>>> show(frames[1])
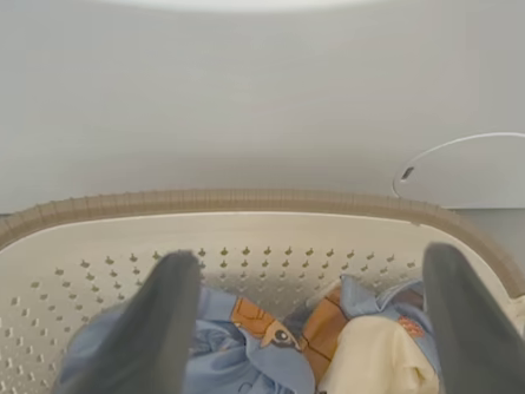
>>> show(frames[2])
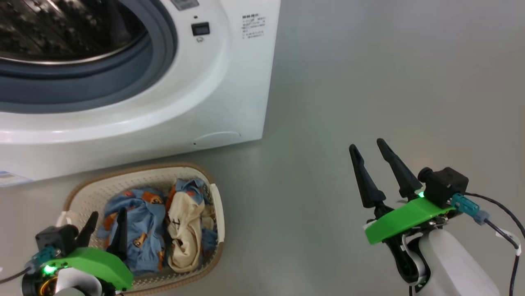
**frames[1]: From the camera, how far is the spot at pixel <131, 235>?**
The depth is 12.2 inches.

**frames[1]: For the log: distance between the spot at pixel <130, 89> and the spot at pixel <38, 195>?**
Roughly 5.1 inches.

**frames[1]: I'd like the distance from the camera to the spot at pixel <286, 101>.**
Roughly 12.2 inches from the viewpoint.

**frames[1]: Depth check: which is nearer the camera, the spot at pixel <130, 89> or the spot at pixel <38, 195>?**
The closer one is the spot at pixel <130, 89>.

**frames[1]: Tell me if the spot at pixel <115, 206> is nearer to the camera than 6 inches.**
nope

